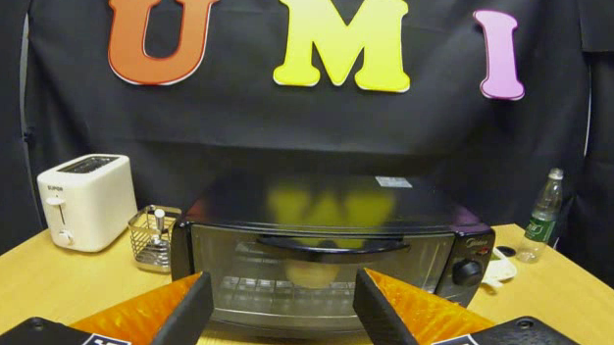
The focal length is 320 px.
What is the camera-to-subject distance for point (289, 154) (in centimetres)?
67.4

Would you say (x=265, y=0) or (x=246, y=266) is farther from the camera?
(x=265, y=0)

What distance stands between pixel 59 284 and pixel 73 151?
1.578 feet

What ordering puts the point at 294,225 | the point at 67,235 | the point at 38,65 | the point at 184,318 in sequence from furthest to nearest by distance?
the point at 38,65 → the point at 67,235 → the point at 294,225 → the point at 184,318

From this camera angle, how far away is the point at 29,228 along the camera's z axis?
2.002 feet

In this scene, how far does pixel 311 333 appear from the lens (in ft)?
0.958

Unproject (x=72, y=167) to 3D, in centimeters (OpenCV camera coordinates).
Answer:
(-41.2, 0.1, 44.0)

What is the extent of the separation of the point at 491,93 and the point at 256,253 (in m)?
0.711

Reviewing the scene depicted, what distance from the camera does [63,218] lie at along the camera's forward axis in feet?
1.255

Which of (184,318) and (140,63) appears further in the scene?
(140,63)

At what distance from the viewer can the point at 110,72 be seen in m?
0.604

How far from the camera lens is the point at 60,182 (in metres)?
0.368

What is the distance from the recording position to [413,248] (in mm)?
260

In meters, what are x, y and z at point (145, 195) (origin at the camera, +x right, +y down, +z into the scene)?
(-0.384, 0.071, 0.679)

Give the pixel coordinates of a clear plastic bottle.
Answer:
(541, 217)

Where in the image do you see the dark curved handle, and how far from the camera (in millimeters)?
[334, 245], 244 millimeters

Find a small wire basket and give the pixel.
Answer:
(152, 236)

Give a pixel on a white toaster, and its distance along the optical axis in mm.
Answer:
[87,201], 398 mm

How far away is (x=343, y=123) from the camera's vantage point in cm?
66.8

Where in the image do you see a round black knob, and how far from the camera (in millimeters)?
(466,272), 257 millimeters

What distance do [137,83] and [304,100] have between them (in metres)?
0.391

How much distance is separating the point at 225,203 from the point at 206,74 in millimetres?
448
